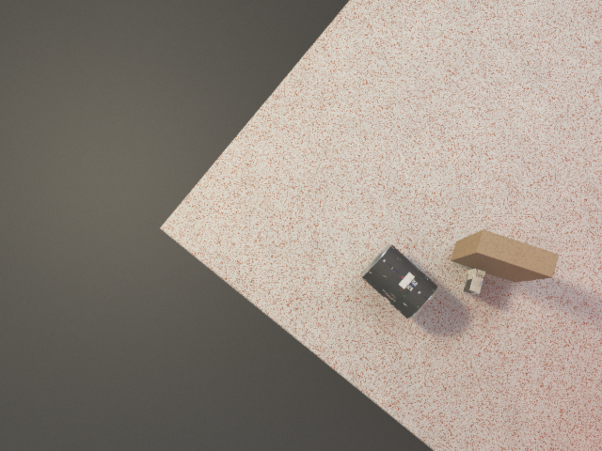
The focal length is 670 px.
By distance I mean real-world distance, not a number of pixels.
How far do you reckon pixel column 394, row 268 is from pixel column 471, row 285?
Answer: around 13 centimetres
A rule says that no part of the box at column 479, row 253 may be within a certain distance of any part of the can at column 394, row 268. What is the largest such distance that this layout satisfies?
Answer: around 5 centimetres
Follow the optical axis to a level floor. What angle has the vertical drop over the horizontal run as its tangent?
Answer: around 83 degrees
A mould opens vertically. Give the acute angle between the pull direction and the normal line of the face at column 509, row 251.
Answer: around 0 degrees
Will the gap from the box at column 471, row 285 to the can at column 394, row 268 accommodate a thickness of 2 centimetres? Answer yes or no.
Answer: yes
